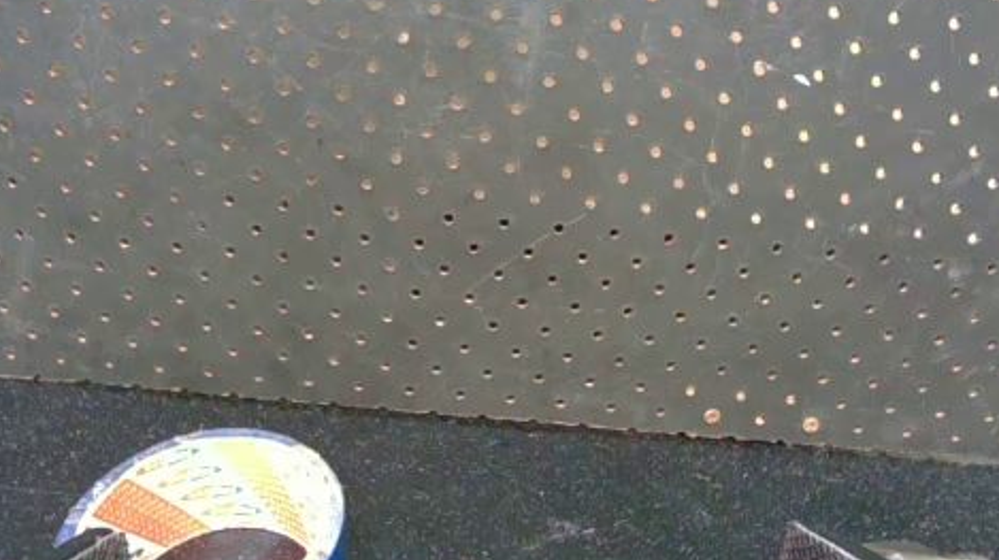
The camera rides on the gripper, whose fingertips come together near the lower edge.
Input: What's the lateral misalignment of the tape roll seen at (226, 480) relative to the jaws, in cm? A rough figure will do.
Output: Left 9 centimetres.
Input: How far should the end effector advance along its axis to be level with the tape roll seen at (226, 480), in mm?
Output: 135 millimetres.
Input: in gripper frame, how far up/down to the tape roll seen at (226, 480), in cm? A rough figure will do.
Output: Down 11 centimetres.
